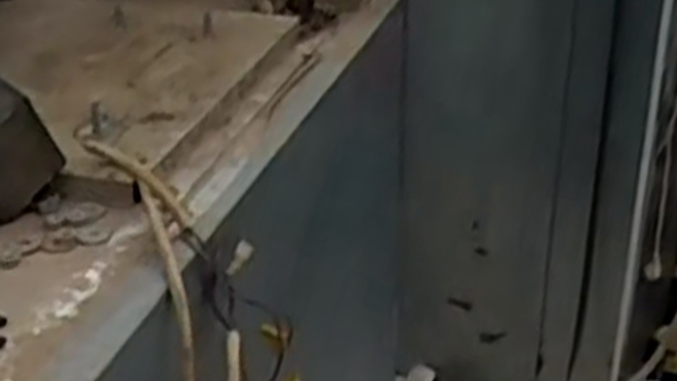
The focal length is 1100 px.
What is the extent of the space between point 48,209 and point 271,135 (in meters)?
0.150

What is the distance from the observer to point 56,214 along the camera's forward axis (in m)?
0.567

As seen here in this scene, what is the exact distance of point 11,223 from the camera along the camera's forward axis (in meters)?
0.554

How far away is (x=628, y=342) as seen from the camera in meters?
2.798

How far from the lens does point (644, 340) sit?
9.301ft

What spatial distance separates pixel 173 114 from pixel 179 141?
1.28 inches

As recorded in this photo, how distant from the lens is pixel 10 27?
0.777 m

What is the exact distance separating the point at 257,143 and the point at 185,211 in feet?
0.291

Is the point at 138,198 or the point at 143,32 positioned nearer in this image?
the point at 138,198

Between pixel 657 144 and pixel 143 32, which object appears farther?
pixel 657 144

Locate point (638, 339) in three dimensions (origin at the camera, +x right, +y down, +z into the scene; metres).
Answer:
(0.751, 0.372, 2.822)

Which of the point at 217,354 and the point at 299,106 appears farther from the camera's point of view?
the point at 299,106

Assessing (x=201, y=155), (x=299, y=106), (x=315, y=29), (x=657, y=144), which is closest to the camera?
(x=201, y=155)

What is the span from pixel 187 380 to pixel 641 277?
2312mm

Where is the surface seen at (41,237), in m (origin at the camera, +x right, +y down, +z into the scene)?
(-0.149, 0.024, 0.545)

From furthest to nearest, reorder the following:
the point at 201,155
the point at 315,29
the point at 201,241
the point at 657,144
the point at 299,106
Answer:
the point at 657,144
the point at 315,29
the point at 299,106
the point at 201,155
the point at 201,241

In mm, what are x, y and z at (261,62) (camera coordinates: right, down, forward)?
(-52, -86, 734)

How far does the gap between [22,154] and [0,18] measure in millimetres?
286

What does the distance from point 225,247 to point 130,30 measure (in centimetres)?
26.4

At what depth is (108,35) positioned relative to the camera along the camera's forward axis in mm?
760

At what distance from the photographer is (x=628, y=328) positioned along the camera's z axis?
2.738 meters

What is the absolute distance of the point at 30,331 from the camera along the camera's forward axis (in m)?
0.480

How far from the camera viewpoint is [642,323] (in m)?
2.819
